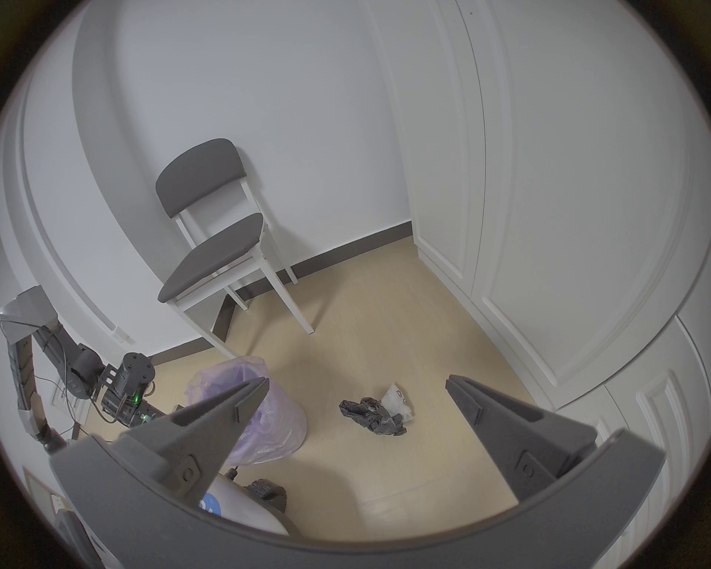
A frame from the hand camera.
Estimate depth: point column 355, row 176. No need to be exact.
81 cm.
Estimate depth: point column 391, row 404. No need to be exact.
45 cm.
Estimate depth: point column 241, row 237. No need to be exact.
51 cm.
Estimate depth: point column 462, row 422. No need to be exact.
39 cm.
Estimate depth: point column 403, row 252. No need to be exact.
99 cm.
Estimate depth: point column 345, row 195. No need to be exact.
86 cm.
